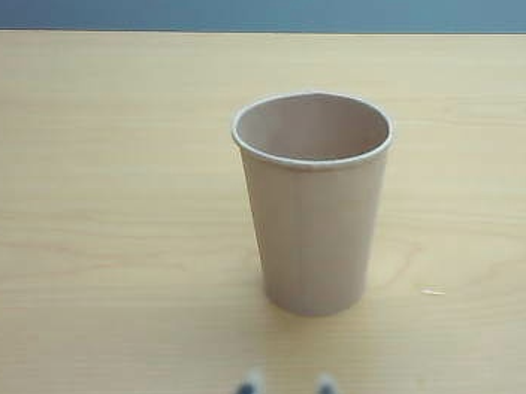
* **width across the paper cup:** 5.9 centimetres
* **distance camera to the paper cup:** 29.4 centimetres
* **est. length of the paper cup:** 11.1 centimetres
